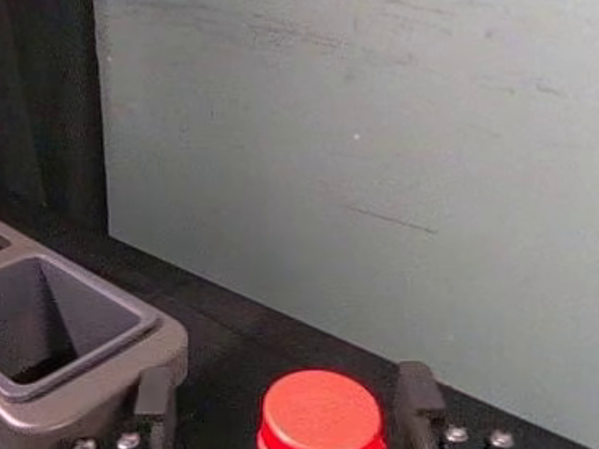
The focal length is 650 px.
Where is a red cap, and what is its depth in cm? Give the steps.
Location: (320, 446)
Opposite edges: (257, 445), (386, 445)
Size in the image = 386 - 257 = 129 px
Physical size ≈ 3.1 cm
Depth = focal length · physical size / size in the image = 650 · 3.1 / 129 = 15.6 cm
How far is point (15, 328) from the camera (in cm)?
23.2
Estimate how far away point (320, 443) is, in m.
0.15
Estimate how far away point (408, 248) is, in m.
0.74
